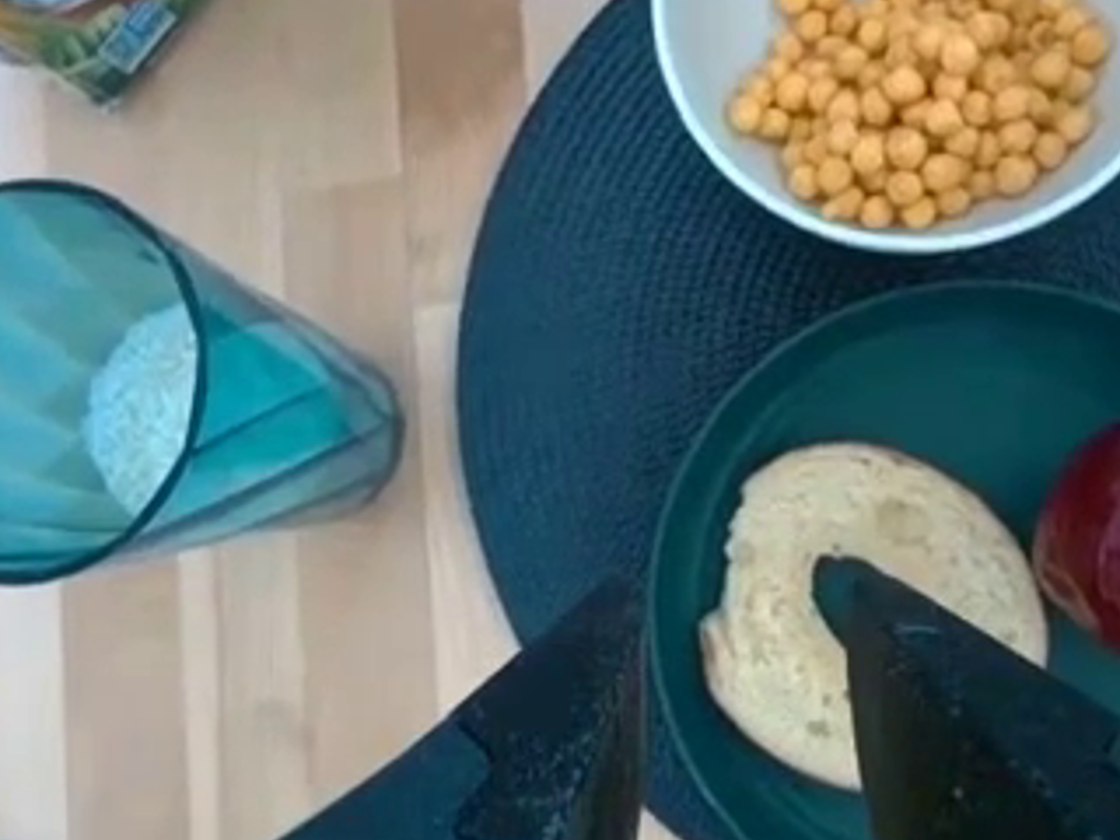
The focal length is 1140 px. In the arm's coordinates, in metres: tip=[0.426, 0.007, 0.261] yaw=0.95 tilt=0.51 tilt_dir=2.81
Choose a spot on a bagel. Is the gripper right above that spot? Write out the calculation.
Bagel: at (778, 558)
Going straight down, the gripper lands at: (801, 592)
Error right in the image ≈ -0.008 m
Error up in the image ≈ 0.011 m
Image right, in the arm's axes = (cos(yaw), sin(yaw)) = (cos(0.95), sin(0.95)) = (0.582, 0.813)
Image up, in the arm's axes = (-sin(yaw), cos(yaw)) = (-0.813, 0.582)
Move = error right × image right + error up × image up = -0.008 × (0.582, 0.813) + 0.011 × (-0.813, 0.582) = (-0.014, 0.000) m
Target = tip + move = (0.426, 0.007) + (-0.014, 0.000) = (0.412, 0.007) m
Distance to move = √((-0.014)² + 0.000²) = 0.014 m
Lined up (within 0.02 m)? 0.014 < 0.02, so yes
